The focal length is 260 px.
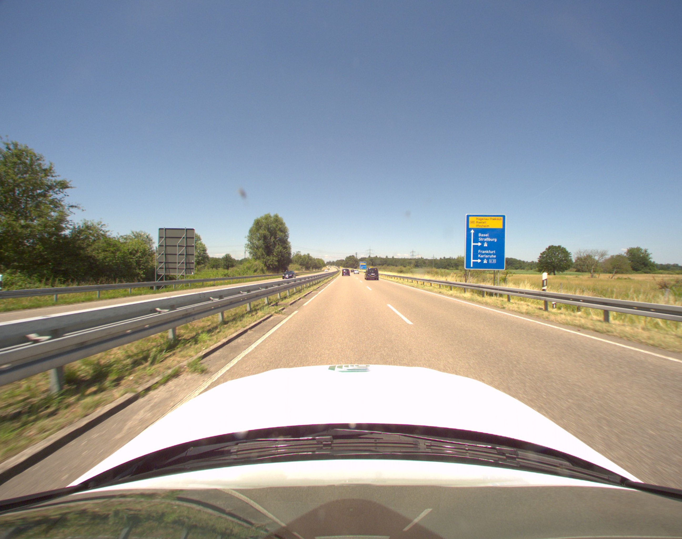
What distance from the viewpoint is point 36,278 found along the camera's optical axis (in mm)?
14365

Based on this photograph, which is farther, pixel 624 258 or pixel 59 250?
pixel 624 258

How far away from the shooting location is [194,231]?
75.5 ft

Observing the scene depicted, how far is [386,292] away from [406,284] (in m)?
9.13

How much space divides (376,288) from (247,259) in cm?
4049

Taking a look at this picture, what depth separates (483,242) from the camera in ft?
53.1

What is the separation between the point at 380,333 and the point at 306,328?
1937mm

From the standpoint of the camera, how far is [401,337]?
5.60 metres

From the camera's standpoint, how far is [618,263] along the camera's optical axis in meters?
77.9

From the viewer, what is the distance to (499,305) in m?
10.2

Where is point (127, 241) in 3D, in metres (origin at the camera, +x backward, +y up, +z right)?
(-22.37, 2.28, -19.17)

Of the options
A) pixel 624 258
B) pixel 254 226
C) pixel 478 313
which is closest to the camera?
pixel 478 313

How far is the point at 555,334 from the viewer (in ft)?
19.2

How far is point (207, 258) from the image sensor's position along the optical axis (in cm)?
5846

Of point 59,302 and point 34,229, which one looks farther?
point 34,229

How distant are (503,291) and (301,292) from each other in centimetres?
1072

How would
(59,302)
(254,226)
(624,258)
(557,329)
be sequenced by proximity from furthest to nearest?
1. (624,258)
2. (254,226)
3. (59,302)
4. (557,329)

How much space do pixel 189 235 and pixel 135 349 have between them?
71.7 ft

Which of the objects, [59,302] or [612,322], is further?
[59,302]

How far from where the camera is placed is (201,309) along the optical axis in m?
5.67

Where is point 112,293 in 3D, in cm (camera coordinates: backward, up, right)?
(-1576, -156, -1440)

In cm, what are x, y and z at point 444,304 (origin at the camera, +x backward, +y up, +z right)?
(-1073, -153, 416)

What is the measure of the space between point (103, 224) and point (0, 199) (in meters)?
4.52
